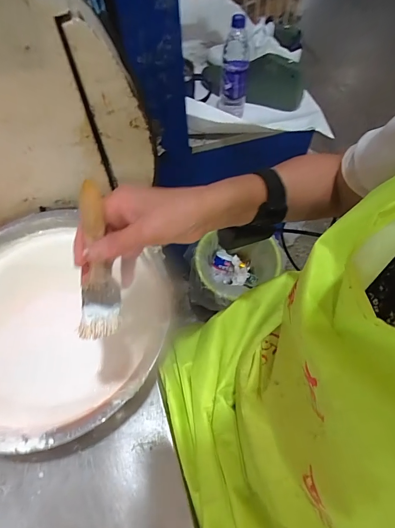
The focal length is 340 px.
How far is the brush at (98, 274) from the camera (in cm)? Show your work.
Edges: (93, 181), (92, 340)
True span across the view ≈ 14.4 cm
Apparent span = √((93 - 92)² + (340 - 181)²) = 159 px
Distance from the camera = focal length · true span / apparent span = 340 · 14.4 / 159 = 30.8 cm
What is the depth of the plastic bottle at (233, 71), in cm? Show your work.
Edges: (241, 13), (230, 114)
True span across the view ≈ 23.7 cm
Apparent span = √((241 - 230)² + (114 - 13)²) = 102 px
Distance from the camera = focal length · true span / apparent span = 340 · 23.7 / 102 = 79.0 cm
